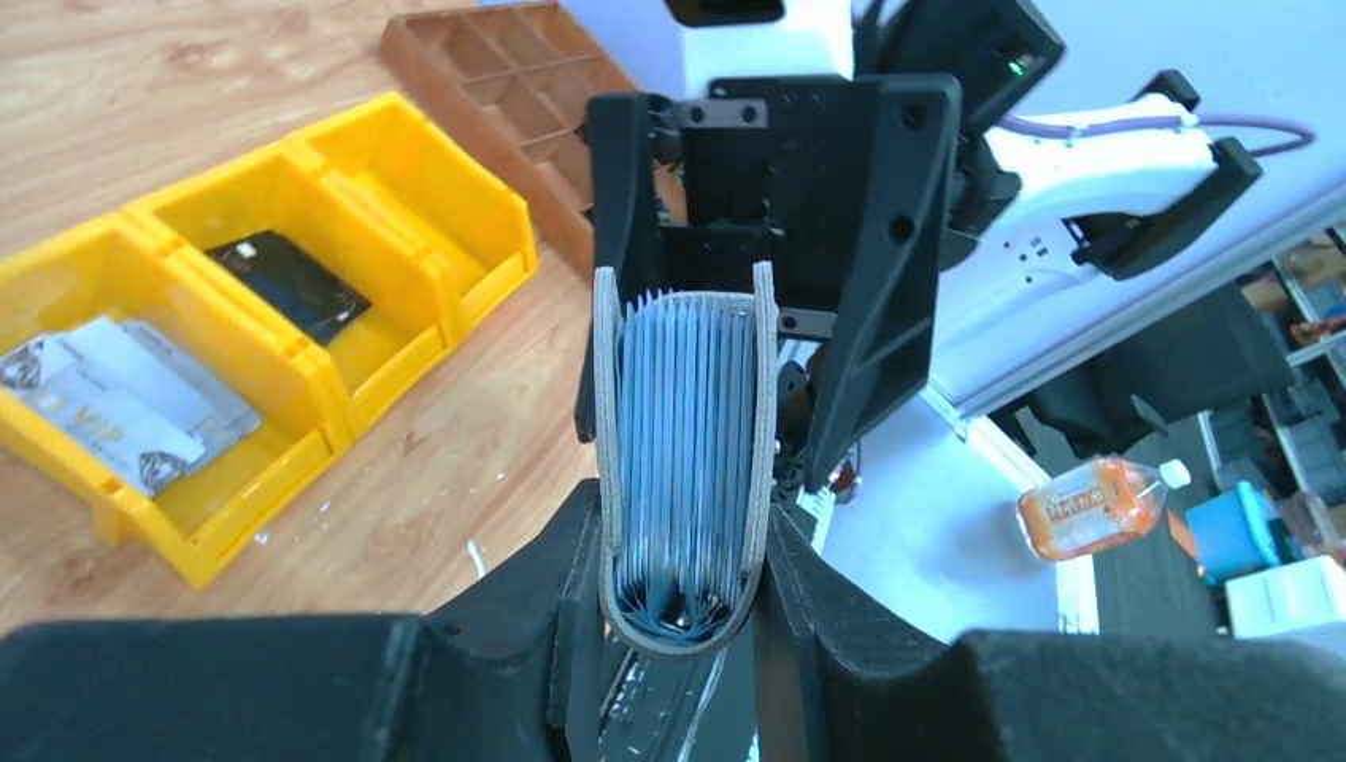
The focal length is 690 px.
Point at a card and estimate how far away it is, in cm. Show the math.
Location: (81, 400)
Opposite edges: (51, 376), (179, 475)
Span in the image = sqrt((179 - 51)^2 + (475 - 376)^2) = 162 px
Physical span: about 8.7 cm
Depth = focal length * physical span / span in the image = 690 * 8.7 / 162 = 37.1 cm
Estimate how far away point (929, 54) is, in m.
0.27
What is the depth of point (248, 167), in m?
0.45
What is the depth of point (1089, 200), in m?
0.41
